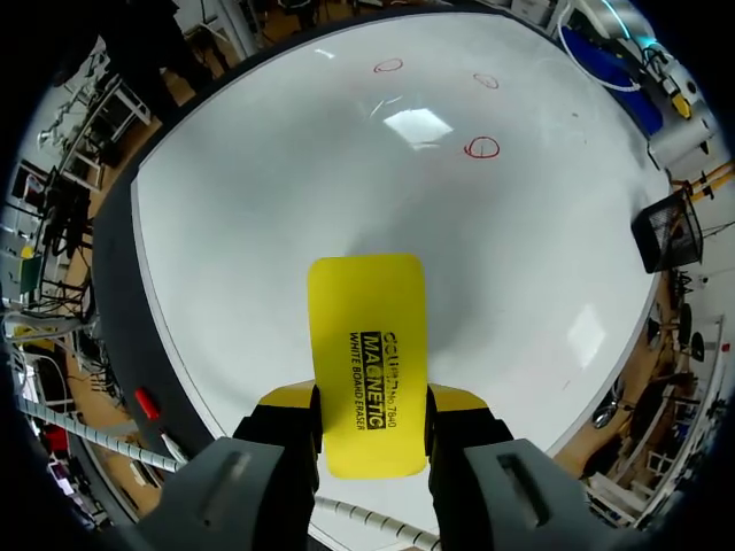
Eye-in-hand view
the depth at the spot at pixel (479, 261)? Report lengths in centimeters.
16.3 cm.
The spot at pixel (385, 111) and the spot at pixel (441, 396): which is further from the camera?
The spot at pixel (385, 111).
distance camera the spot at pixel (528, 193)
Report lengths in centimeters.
17.0 cm.
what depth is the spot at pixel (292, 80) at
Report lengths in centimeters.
20.3 cm.
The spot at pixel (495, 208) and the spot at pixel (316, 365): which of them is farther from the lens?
The spot at pixel (495, 208).
